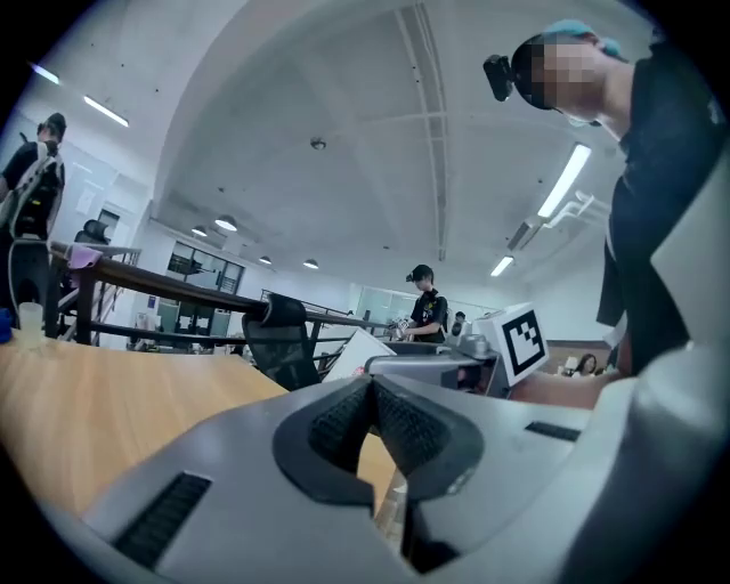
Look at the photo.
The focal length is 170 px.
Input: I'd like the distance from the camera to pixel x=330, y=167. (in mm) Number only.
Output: 2772
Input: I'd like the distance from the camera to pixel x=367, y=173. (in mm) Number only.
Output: 2785
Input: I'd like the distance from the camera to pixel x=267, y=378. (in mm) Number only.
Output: 601
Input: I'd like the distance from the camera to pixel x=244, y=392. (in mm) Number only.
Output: 445
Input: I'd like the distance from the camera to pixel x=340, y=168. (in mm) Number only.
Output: 2769
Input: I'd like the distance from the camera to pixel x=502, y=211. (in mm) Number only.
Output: 2644
